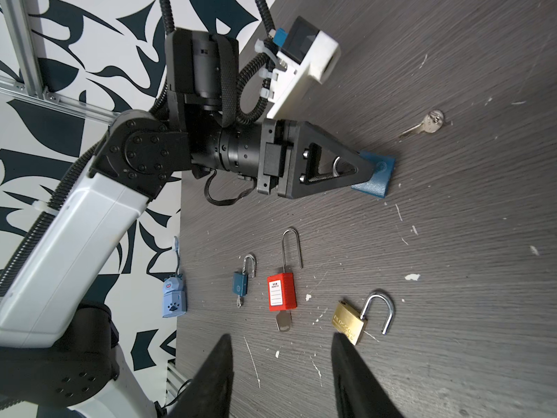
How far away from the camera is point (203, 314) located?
1.876 ft

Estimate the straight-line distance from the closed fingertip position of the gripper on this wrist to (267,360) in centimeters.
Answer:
31.2

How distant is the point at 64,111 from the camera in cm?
74.5

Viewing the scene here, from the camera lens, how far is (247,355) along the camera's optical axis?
0.401 meters

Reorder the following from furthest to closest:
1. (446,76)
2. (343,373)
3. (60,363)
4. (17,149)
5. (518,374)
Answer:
1. (17,149)
2. (60,363)
3. (446,76)
4. (518,374)
5. (343,373)

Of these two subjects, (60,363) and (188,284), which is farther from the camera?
(188,284)

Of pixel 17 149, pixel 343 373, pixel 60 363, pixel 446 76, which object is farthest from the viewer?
pixel 17 149

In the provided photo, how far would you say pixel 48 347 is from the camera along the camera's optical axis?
0.821 feet

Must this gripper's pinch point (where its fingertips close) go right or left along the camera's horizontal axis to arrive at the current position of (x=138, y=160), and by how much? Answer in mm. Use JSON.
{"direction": "left", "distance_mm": 129}

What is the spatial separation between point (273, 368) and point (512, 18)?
43.4 cm

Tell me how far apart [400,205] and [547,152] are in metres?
0.100

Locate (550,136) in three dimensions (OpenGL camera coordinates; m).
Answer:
(0.180, 0.045, -0.152)

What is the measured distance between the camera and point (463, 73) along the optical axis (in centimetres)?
19.5

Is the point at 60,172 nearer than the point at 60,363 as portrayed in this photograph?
No

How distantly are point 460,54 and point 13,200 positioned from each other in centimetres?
96.4

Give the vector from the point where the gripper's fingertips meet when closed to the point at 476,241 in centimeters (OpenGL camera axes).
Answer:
(15.0, 2.8, -8.2)

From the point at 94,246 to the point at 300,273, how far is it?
234 millimetres

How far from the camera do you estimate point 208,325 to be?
542mm

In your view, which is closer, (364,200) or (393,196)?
(393,196)

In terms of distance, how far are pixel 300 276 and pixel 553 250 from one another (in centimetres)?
23.6

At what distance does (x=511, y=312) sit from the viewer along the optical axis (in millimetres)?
156

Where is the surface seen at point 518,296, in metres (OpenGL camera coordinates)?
(0.163, -0.055, -0.155)

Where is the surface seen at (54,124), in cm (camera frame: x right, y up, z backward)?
(-67.6, 24.0, -72.6)

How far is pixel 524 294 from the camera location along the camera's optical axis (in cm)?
15.2

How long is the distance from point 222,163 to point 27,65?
718 millimetres

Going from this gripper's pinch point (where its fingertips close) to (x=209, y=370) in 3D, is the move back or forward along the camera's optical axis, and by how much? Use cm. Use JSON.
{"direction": "back", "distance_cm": 2.1}

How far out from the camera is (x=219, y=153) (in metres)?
0.252
